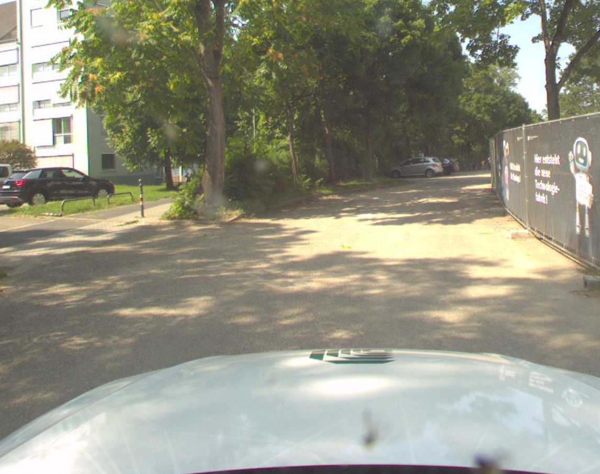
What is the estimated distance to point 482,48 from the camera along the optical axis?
626 inches

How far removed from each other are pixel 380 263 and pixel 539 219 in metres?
2.90

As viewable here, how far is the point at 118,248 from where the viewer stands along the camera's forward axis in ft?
32.4

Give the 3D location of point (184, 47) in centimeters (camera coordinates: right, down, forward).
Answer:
(-289, -474, 1255)

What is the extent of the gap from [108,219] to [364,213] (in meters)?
6.97

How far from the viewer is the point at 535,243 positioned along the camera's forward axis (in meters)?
8.29

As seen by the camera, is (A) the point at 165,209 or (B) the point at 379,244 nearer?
(B) the point at 379,244

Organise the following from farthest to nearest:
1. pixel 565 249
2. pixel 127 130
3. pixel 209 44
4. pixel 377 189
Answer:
pixel 127 130 > pixel 377 189 > pixel 209 44 > pixel 565 249

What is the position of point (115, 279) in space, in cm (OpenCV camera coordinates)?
(-244, 53, 724)

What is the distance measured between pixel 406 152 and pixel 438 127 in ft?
11.5

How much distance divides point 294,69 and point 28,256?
7.03 meters

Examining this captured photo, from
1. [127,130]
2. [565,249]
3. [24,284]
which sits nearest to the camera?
[24,284]

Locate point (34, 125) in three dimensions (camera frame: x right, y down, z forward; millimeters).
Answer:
(-22003, -9367, 43519)

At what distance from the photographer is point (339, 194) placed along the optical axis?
67.2ft

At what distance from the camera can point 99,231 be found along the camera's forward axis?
12329 millimetres

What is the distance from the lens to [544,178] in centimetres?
760

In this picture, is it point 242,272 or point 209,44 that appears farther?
point 209,44

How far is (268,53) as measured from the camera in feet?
48.4

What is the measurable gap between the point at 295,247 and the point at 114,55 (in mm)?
7692

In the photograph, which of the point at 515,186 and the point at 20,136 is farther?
the point at 20,136

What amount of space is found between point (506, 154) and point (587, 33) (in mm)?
6110

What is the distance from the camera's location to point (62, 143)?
42.6m

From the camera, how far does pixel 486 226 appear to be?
1034cm
